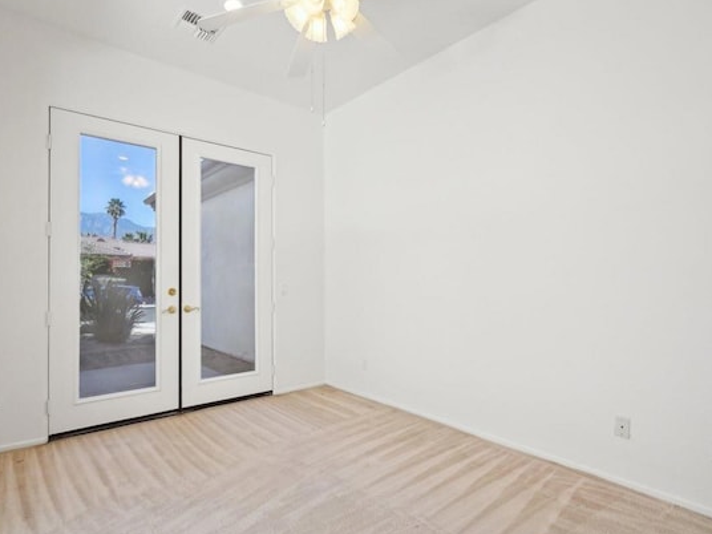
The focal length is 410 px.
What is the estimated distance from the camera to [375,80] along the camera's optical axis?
4011 mm

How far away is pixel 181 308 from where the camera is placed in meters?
3.68

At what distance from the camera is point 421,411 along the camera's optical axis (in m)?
3.63

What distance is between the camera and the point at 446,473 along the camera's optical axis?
8.46ft

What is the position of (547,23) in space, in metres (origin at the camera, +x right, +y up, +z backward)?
(1.30, 1.65, -2.85)

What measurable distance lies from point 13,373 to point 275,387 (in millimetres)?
2199

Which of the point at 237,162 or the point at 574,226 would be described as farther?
the point at 237,162

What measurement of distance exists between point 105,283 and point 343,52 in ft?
9.09

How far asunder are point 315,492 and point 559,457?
162cm

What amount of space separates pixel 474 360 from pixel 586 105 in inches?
75.6

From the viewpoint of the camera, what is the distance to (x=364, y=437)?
3137mm

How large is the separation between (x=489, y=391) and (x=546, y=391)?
439 millimetres

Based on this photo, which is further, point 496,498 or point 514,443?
point 514,443

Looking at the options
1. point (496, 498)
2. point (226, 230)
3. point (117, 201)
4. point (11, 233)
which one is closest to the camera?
point (496, 498)

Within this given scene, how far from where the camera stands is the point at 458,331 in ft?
11.0

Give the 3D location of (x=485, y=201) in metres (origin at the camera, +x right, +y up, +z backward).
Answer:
(0.99, 0.50, -3.19)

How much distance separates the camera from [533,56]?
2.93 metres

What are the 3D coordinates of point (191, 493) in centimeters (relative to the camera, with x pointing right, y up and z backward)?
(-94, -129, -230)

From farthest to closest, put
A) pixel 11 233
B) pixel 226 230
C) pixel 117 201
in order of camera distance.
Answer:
1. pixel 226 230
2. pixel 117 201
3. pixel 11 233

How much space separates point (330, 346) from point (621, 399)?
285 centimetres

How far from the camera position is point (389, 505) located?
2215mm

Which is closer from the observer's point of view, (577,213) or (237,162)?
(577,213)

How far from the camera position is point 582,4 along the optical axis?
8.82 feet
